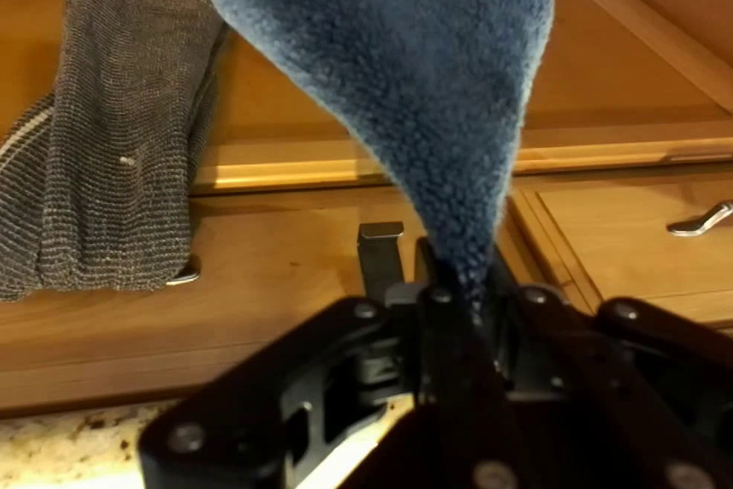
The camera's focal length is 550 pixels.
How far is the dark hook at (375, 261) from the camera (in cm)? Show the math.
Actual span ≈ 2.6 cm
Edges: (359, 261), (401, 261)
Span in pixels = 401 - 359 = 42 px
Distance from the camera = focal length * actual span / span in pixels = 550 * 2.6 / 42 = 34.0 cm
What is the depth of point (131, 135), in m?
0.351
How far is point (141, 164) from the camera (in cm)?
33.1
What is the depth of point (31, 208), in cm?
30.9
